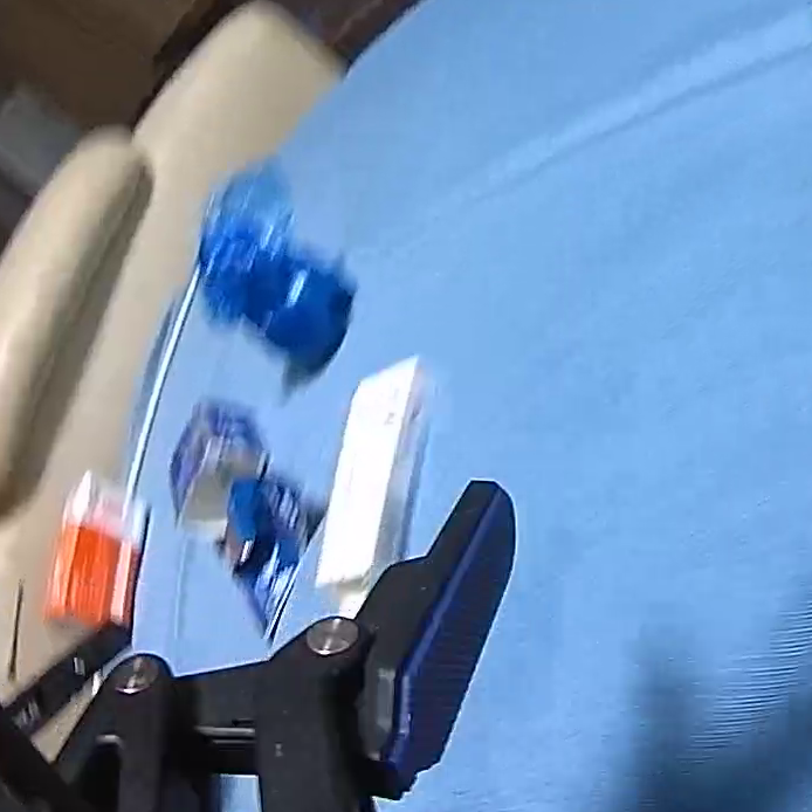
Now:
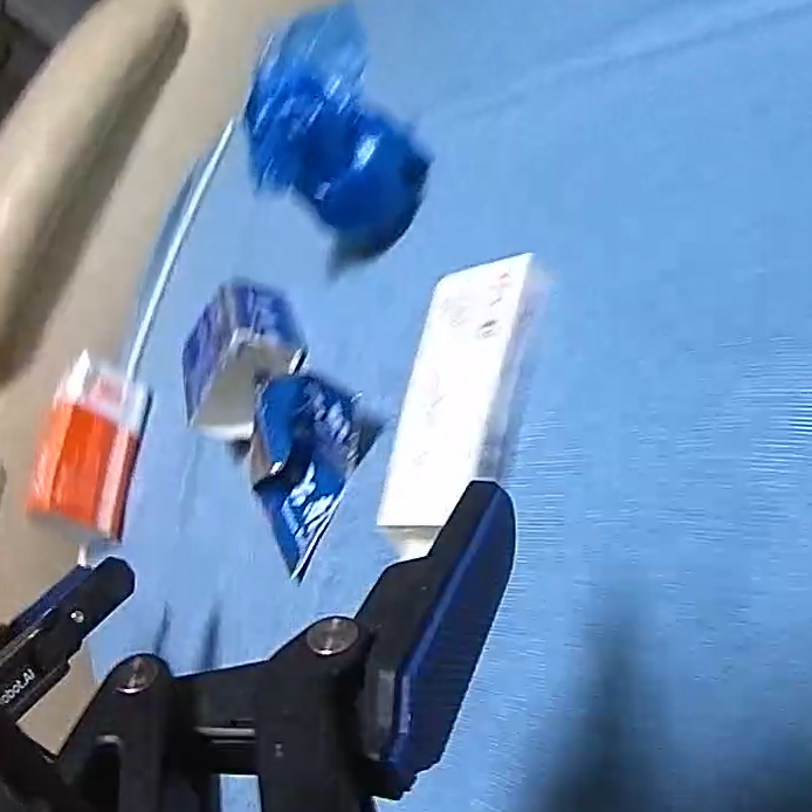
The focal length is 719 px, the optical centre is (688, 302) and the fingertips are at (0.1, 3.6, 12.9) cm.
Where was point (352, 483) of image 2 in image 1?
[305, 557]
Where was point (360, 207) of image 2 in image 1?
[298, 335]
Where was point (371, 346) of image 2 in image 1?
[316, 447]
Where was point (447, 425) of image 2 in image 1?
[361, 499]
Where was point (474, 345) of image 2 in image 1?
[379, 434]
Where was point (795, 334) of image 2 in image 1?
[610, 403]
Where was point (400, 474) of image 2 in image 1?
[330, 543]
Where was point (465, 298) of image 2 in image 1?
[373, 398]
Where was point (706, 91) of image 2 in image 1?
[553, 210]
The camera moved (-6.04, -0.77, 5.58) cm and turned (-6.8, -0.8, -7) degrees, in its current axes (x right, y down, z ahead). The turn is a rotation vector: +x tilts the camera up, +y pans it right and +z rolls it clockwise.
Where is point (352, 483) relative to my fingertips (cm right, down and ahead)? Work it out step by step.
Same point in image 1: (305, 557)
Lens distortion: too large to triangulate
Depth ≈ 27.0 cm
Right of the camera ≈ -14.0 cm
Down from the camera ≈ 7.6 cm
From the fingertips = (right, down, depth) - fingertips = (-14.0, 7.6, 27.0) - (0.1, 3.6, 12.9) = (-14.1, 4.0, 14.1) cm
Would the fingertips close on that exact spot? no
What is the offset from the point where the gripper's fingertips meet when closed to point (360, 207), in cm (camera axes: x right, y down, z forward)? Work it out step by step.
Same point in image 1: (298, 335)
Lens distortion: too large to triangulate
Depth ≈ 32.5 cm
Right of the camera ≈ -16.1 cm
Down from the camera ≈ -4.7 cm
From the fingertips = (right, down, depth) - fingertips = (-16.1, -4.7, 32.5) - (0.1, 3.6, 12.9) = (-16.2, -8.3, 19.6) cm
Would the fingertips close on that exact spot? no
